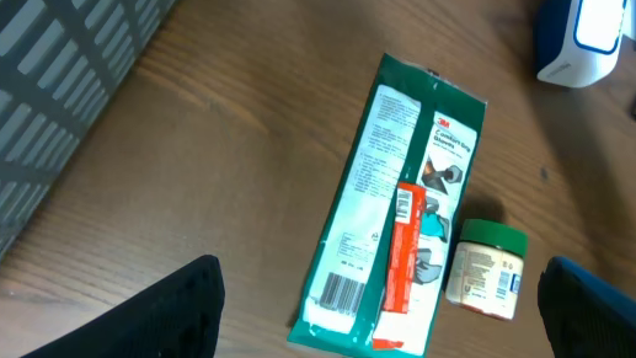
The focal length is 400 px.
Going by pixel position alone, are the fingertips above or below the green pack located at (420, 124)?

below

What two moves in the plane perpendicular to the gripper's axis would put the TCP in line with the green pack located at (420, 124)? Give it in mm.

right 45 mm / down 107 mm

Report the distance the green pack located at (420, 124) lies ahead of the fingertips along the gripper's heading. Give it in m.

0.323 m

